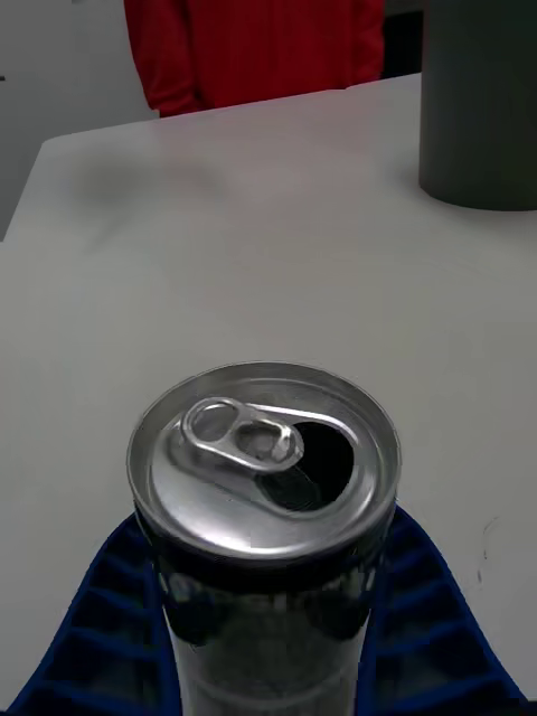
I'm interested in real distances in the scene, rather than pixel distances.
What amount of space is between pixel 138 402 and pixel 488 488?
17.6 centimetres

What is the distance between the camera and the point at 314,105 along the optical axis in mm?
786

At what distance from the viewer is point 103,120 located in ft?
4.852

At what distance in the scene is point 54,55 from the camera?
1.361 metres

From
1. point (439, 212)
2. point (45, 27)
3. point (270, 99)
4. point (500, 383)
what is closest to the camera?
point (500, 383)

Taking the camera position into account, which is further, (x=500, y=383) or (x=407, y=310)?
(x=407, y=310)

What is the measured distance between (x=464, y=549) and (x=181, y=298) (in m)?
0.239

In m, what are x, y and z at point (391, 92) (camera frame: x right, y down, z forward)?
(0.236, -0.500, 0.808)

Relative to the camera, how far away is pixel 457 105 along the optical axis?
368 millimetres

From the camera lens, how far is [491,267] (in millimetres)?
329

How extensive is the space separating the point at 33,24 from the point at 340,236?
1.508 meters

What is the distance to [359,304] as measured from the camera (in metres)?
0.301

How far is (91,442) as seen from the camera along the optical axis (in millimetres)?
221

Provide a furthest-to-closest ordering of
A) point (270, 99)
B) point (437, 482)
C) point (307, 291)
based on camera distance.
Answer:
point (270, 99) → point (307, 291) → point (437, 482)

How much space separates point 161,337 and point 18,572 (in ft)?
0.510

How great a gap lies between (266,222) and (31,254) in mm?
221

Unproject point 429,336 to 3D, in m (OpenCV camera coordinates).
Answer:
(0.102, -0.016, 0.270)

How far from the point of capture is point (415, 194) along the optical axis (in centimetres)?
44.7

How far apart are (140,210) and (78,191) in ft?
0.399

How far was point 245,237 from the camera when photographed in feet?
1.299

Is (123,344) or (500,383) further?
(123,344)

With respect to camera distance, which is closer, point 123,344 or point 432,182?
point 123,344

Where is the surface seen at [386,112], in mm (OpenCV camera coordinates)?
(198, -402, 702)
